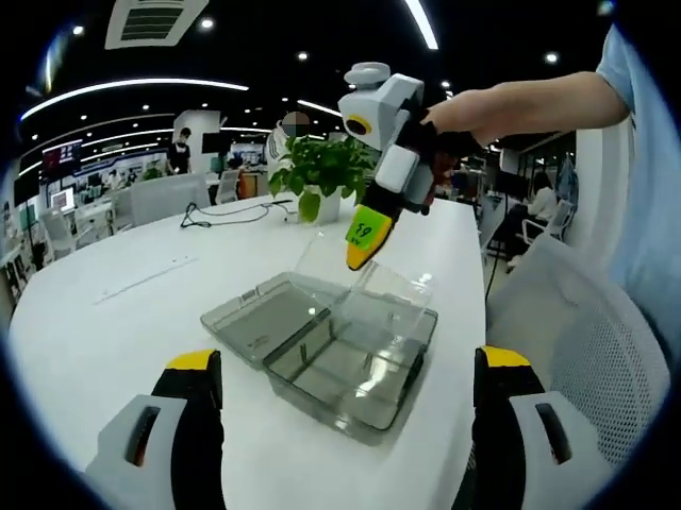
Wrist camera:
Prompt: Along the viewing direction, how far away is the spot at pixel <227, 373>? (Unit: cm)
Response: Approximately 18.7 cm

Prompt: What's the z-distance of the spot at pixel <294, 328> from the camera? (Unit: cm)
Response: Approximately 23.1 cm

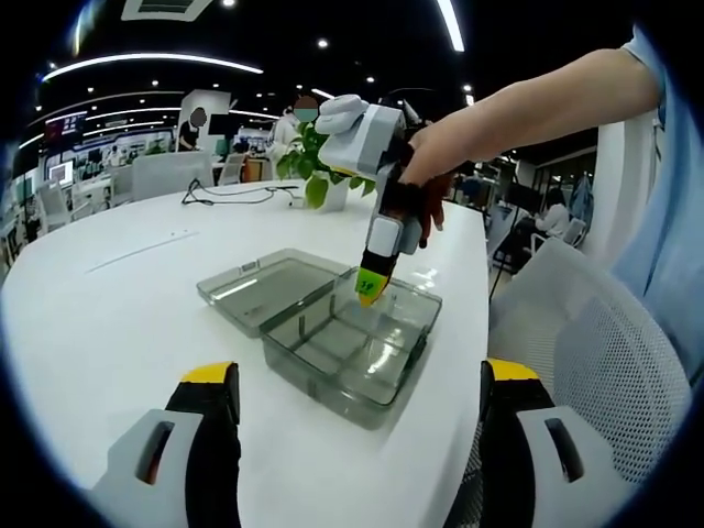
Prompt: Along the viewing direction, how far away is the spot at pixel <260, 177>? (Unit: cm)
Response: Approximately 384.0 cm

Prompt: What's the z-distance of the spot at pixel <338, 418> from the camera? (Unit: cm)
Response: Approximately 14.9 cm

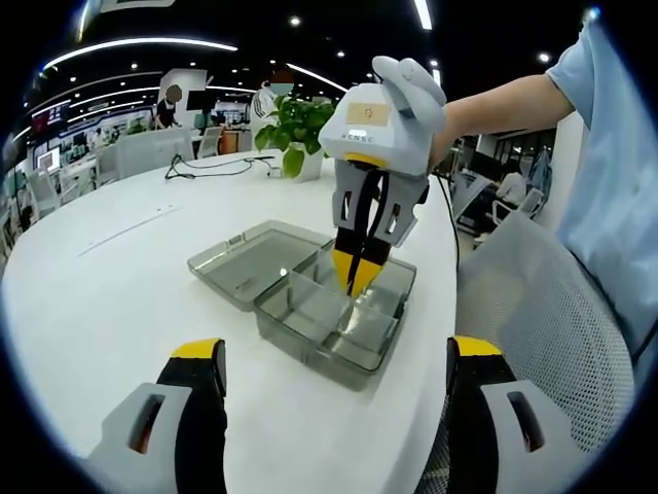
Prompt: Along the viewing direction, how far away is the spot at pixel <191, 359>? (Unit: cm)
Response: Approximately 7.4 cm

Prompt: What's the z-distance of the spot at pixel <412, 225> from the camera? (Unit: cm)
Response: Approximately 17.3 cm

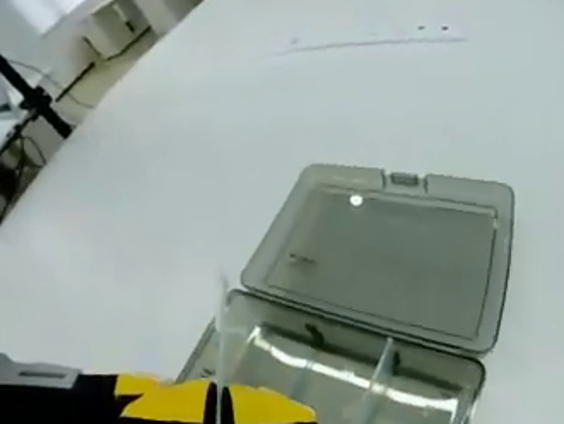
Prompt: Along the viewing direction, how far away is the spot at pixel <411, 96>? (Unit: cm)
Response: Approximately 34.3 cm

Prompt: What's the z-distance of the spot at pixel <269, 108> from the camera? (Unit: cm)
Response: Approximately 42.2 cm

